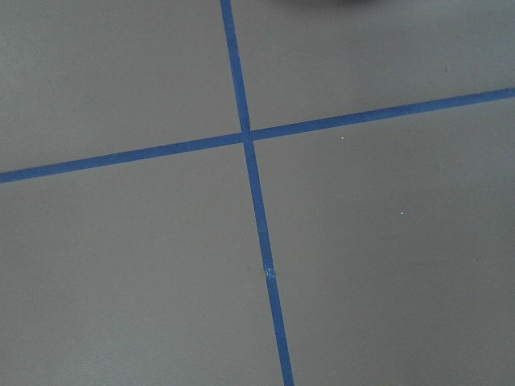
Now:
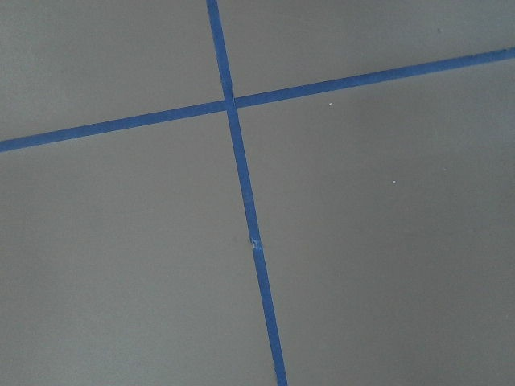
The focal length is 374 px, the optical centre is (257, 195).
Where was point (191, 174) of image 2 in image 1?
[208, 204]
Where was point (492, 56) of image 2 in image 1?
[496, 95]
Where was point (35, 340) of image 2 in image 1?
[51, 364]
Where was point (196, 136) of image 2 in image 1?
[213, 167]
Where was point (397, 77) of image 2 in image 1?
[406, 113]
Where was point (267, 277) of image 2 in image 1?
[280, 303]
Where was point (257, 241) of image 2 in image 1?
[271, 269]
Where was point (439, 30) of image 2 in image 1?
[446, 69]
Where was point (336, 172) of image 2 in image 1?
[348, 203]
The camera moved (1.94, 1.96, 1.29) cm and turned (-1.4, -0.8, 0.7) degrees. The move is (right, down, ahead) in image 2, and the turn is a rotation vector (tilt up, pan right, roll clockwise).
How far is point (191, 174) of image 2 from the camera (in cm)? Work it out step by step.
Match in image 1: (208, 204)
Lens distortion: small
With the camera's turn undone = (208, 204) rotated by (1.4, 0.8, -0.7) degrees = (213, 195)
Parallax in x = 213 - 191 = 22 px
Pixels from centre = 213 - 257 = -44 px
Depth = (focal length * move right - pixels from centre * move ahead) / parallax = (374 * 1.94 - (-44) * 1.29) / 22 = (725.56 - (-56.76)) / 22 = 782.32 / 22 = 35.6 cm
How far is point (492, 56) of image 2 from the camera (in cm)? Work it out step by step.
Match in image 1: (496, 95)
Lens distortion: small
With the camera's turn undone = (496, 95) rotated by (1.4, 0.8, -0.7) degrees = (504, 81)
Parallax in y = 81 - 56 = 25 px
Pixels from centre = 81 - 195 = -114 px
Depth = (focal length * move down - pixels from centre * move ahead) / parallax = (374 * 1.96 - (-114) * 1.29) / 25 = (733.04 - (-147.06)) / 25 = 880.1 / 25 = 35.2 cm
